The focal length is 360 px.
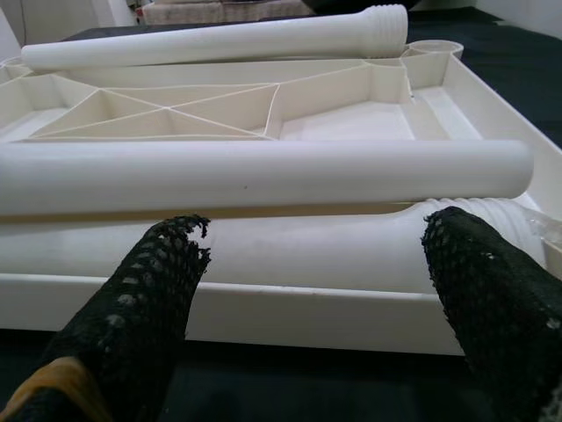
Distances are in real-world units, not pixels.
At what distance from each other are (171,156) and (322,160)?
57mm

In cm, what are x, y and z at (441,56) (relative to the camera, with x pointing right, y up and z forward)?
(15.5, 14.4, 33.6)

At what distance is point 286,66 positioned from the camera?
13.57 inches

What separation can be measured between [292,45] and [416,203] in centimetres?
26.3

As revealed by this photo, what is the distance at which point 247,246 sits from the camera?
0.422 ft

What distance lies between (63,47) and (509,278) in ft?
1.408

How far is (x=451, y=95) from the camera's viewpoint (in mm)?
322

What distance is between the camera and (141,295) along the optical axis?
2.61 inches

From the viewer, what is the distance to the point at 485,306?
0.231 ft

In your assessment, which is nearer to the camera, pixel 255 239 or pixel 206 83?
pixel 255 239

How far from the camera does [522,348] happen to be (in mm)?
61

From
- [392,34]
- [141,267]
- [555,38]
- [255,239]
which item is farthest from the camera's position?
[555,38]

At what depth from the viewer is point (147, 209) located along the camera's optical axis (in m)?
0.140

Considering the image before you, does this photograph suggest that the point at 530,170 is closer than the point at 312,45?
Yes

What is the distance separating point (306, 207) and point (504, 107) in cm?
18.3

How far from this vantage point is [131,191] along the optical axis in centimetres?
13.5

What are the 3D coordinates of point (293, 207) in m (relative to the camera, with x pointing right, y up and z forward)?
(0.006, 0.000, 0.143)

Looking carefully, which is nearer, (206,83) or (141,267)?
(141,267)

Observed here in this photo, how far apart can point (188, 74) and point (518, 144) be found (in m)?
0.308

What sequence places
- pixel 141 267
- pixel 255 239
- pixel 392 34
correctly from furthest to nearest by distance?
pixel 392 34 > pixel 255 239 > pixel 141 267

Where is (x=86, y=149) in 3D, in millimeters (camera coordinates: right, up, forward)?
(-75, 23, 139)

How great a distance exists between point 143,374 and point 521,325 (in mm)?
66

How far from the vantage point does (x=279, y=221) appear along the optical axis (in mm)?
137
